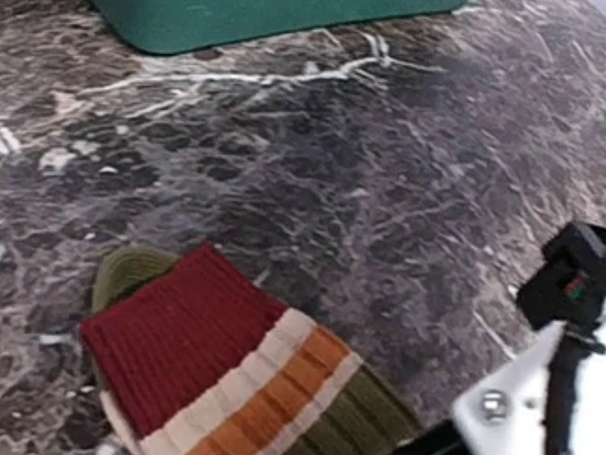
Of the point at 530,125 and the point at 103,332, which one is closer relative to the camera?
the point at 103,332

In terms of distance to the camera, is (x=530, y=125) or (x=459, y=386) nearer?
(x=459, y=386)

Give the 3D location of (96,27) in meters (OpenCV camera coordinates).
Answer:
(-0.106, -0.107, 0.313)

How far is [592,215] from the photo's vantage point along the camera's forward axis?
367 millimetres

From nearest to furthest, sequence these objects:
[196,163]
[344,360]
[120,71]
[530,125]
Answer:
1. [344,360]
2. [196,163]
3. [120,71]
4. [530,125]

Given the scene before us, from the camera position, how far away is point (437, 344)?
0.260m

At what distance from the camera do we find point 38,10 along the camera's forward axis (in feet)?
1.010

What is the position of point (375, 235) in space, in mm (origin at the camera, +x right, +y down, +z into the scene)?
(32, 4, 286)

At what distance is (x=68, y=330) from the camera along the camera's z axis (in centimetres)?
20.7

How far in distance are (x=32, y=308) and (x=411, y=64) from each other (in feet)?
0.909

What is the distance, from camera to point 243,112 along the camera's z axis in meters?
0.307

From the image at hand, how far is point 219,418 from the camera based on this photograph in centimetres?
19.8

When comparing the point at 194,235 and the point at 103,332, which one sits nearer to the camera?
the point at 103,332

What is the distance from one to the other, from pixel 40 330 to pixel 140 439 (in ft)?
0.171

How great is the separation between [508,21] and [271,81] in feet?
0.884

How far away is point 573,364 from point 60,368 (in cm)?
15.9

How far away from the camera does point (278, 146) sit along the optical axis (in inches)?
11.83

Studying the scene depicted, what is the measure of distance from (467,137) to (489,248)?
0.270 ft

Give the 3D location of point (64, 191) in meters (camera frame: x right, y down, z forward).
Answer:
(-0.094, -0.016, 0.242)

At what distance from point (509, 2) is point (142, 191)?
413 millimetres

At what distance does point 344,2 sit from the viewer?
36.5 centimetres

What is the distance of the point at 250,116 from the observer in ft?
1.009

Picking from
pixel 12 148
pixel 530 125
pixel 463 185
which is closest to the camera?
pixel 12 148
